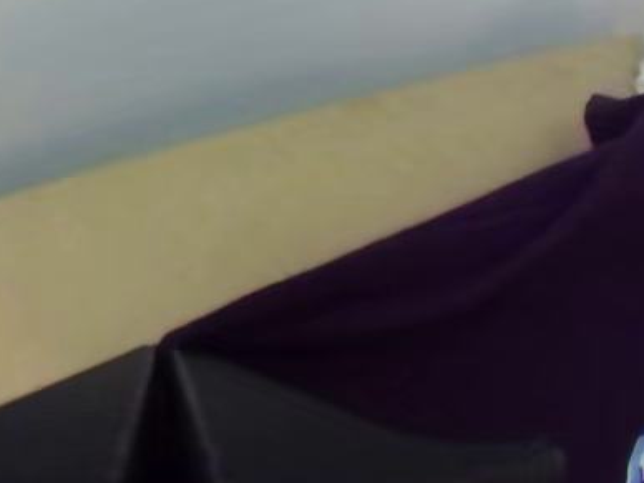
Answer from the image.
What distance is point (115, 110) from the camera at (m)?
Approximately 0.485 metres
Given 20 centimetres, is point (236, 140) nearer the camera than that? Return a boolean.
False
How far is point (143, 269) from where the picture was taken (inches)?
Approximately 16.6 inches
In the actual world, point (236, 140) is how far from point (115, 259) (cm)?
Approximately 17.4 centimetres
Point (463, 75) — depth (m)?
Approximately 0.657 metres
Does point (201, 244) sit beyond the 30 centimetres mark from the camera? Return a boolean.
True
